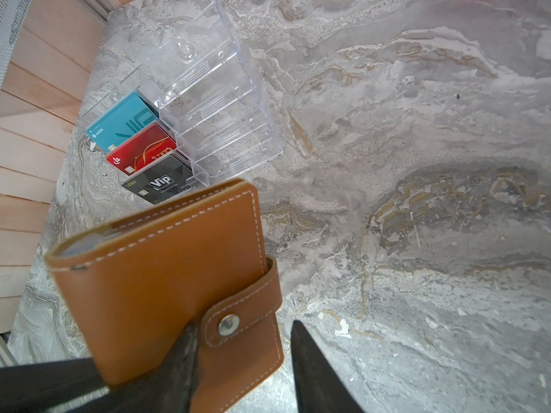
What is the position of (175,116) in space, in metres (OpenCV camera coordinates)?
(-0.112, -0.093, 0.241)

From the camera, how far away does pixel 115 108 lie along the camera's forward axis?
0.220 meters

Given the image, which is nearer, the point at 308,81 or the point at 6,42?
the point at 308,81

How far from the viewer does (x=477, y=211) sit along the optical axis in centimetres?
18.8

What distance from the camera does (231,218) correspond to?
0.291 ft

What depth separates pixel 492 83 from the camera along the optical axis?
0.200 metres

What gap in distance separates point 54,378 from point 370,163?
0.238m

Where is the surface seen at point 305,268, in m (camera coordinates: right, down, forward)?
(0.026, 0.054, 0.220)

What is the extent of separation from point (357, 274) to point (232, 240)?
5.80 inches

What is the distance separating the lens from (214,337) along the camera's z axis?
0.311 feet

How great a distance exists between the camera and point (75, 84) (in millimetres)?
479

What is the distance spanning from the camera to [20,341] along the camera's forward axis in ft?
1.220

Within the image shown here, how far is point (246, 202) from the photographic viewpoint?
9.1 cm

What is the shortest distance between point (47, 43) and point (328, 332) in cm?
71.2

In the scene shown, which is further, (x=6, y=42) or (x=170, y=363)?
(x=6, y=42)

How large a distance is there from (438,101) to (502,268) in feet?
0.410

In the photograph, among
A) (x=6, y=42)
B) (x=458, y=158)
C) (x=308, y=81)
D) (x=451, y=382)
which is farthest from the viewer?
(x=6, y=42)

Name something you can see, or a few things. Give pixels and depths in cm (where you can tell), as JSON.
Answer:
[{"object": "clear acrylic rack", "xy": [221, 107]}, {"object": "snapped strap", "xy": [242, 307], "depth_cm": 10.0}]
